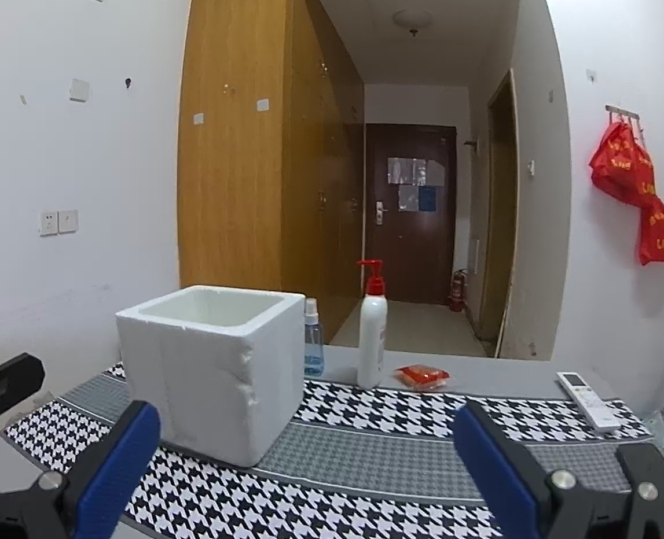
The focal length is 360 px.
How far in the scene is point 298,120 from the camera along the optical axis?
5.671ft

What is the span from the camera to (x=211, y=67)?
5.087ft

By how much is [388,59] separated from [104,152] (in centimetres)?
284.5

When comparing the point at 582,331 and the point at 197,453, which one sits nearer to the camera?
the point at 197,453

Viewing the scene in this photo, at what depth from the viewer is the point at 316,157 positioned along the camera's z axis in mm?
2088

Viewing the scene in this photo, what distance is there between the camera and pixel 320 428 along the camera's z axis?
423 millimetres

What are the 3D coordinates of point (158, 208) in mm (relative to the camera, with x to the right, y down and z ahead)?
(-835, -313, 1565)

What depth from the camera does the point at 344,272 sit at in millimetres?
3115

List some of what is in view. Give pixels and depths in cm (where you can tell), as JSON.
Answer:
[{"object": "small red packet", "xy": [422, 376], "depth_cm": 53.2}, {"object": "white pump bottle", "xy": [372, 330], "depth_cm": 51.8}, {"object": "white remote", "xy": [585, 401], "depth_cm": 42.2}, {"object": "blue spray bottle", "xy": [312, 340]}]

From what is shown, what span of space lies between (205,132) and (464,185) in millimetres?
2974

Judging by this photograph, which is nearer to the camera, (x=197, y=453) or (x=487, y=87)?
(x=197, y=453)

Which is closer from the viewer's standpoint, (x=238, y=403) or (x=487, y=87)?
(x=238, y=403)

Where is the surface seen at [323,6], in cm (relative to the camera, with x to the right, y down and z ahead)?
(-1.6, -192.1, 205.1)

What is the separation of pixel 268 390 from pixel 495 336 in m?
2.85

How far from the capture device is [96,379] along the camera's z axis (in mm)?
494

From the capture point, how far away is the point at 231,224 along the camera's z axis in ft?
5.45

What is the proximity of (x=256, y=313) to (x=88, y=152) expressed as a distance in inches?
46.36

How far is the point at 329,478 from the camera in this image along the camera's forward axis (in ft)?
1.08
